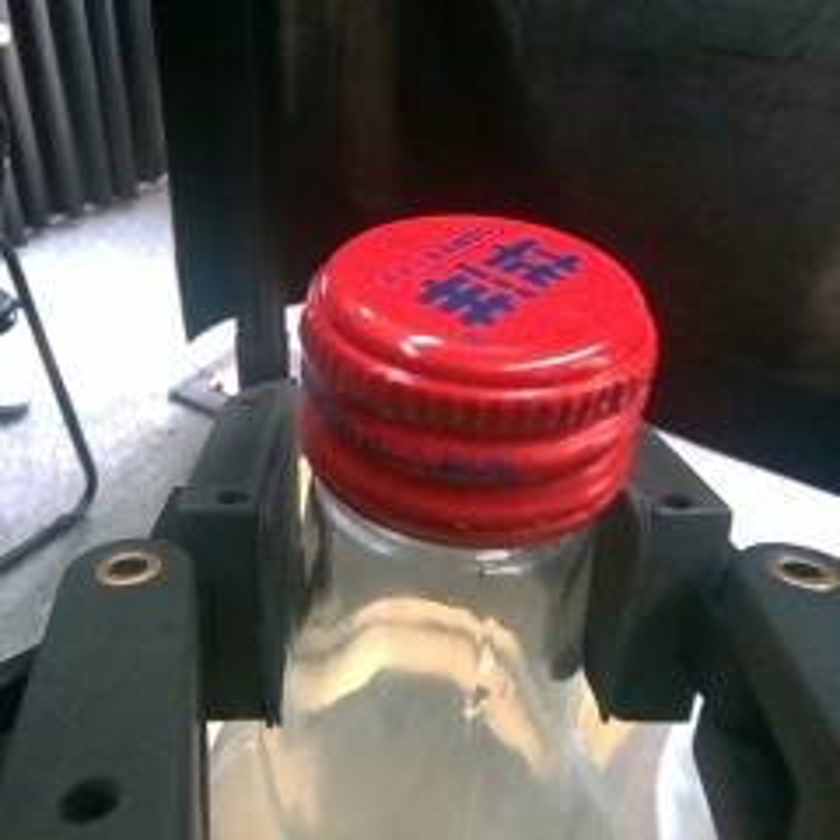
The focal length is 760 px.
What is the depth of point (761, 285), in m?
1.162
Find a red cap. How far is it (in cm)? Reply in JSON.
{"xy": [477, 327], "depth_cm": 7.1}
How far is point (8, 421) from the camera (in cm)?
158.3
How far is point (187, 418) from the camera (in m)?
1.615
